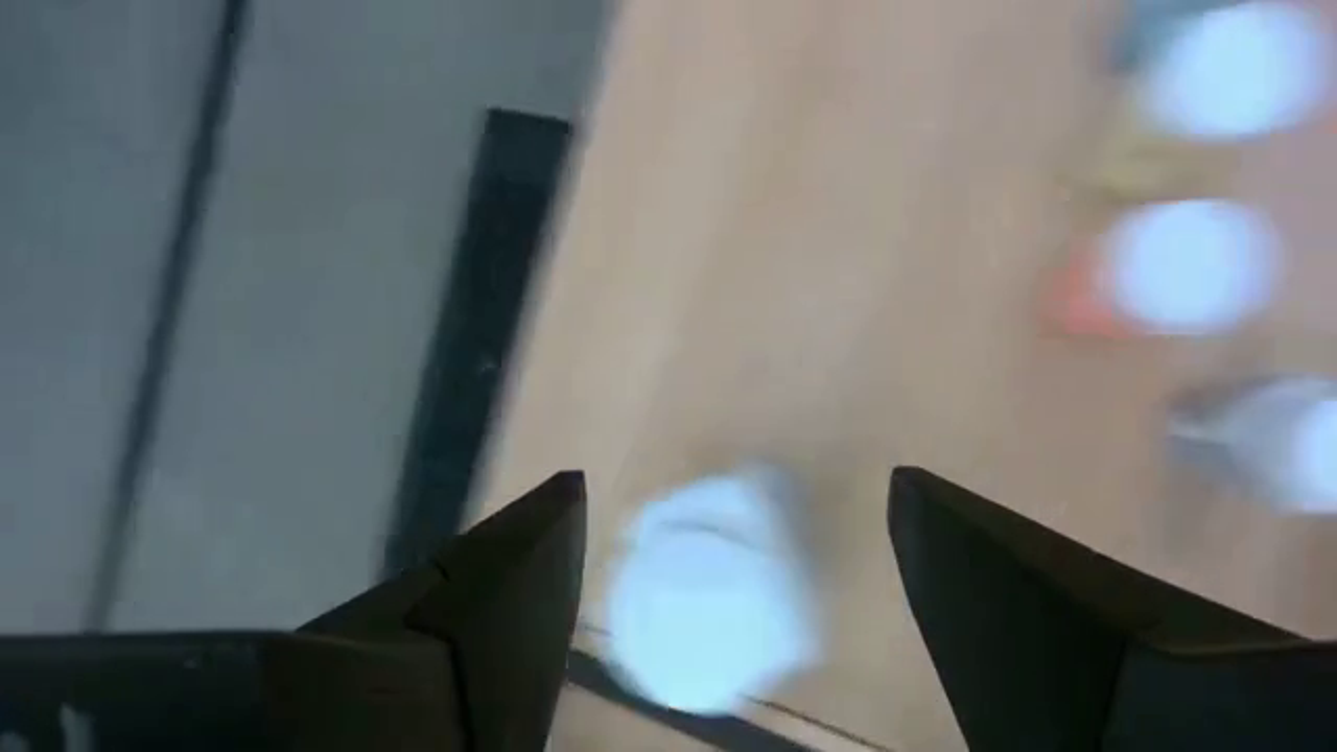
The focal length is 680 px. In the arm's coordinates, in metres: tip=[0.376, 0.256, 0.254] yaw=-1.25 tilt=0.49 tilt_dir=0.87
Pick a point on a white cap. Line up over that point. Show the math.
White cap: at (1191, 249)
Spot straight below the gripper: (802, 464)
Offset right in the picture ≈ 0.084 m
Offset up in the picture ≈ 0.047 m
Picture right, in the arm's axes = (cos(yaw), sin(yaw)) = (cos(-1.25), sin(-1.25)) = (0.315, -0.949)
Picture up, in the arm's axes = (-sin(yaw), cos(yaw)) = (0.949, 0.315)
Move = offset right * picture right + offset up * picture up = 0.084 * (0.315, -0.949) + 0.047 * (0.949, 0.315) = (0.071, -0.065) m
Target = tip + move = (0.376, 0.256) + (0.071, -0.065) = (0.447, 0.191) m
Distance to move = sqrt(0.071^2 + (-0.065)^2) = 0.096 m
Lined up before moving (within 0.02 m)? 0.096 >= 0.02, so no
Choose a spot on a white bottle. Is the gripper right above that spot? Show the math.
White bottle: at (713, 608)
Spot straight below the gripper: (802, 464)
Offset right in the picture ≈ -0.010 m
Offset up in the picture ≈ -0.024 m
Picture right, in the arm's axes = (cos(yaw), sin(yaw)) = (cos(-1.25), sin(-1.25)) = (0.315, -0.949)
Picture up, in the arm's axes = (-sin(yaw), cos(yaw)) = (0.949, 0.315)
Move = offset right * picture right + offset up * picture up = -0.010 * (0.315, -0.949) + (-0.024) * (0.949, 0.315) = (-0.026, 0.002) m
Target = tip + move = (0.376, 0.256) + (-0.026, 0.002) = (0.350, 0.258) m
Distance to move = sqrt((-0.026)^2 + 0.002^2) = 0.026 m
Lined up (within 0.02 m)? 0.026 >= 0.02, so no
